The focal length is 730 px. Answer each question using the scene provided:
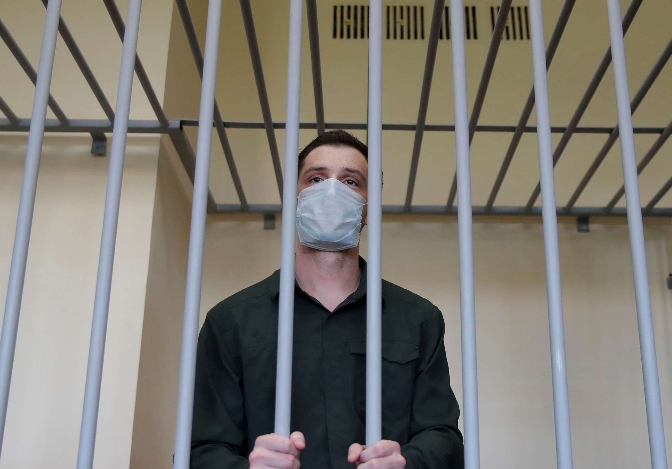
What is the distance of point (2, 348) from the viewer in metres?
1.06

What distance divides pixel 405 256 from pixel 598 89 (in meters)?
1.25

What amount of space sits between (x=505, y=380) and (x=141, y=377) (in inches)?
56.7

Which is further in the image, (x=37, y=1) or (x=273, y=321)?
(x=37, y=1)

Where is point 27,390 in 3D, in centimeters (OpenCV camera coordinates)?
(-95, 48, 221)

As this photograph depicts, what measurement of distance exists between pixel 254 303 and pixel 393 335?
12.5 inches

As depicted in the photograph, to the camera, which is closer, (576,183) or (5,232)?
(5,232)

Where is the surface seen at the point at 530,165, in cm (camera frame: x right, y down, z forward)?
(86, -30, 322)

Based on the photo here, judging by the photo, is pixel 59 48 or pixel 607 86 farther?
pixel 607 86

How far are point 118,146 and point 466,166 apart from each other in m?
0.55

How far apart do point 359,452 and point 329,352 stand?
53 cm

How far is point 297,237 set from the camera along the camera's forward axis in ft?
6.91

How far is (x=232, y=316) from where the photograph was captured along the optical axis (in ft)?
5.27

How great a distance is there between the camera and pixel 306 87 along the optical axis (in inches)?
131

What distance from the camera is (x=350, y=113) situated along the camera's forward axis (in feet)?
10.8

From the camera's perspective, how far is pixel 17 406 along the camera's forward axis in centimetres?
220

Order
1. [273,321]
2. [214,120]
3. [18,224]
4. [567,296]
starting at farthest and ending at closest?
[567,296], [214,120], [273,321], [18,224]

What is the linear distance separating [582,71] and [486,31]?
1.60ft

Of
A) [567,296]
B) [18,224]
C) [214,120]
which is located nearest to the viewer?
[18,224]

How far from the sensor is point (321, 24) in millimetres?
3522

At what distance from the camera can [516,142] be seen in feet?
7.81

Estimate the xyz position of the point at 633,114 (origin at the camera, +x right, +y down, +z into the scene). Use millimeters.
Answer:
(1336, -538, 3276)

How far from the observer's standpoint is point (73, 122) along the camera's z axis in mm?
2344
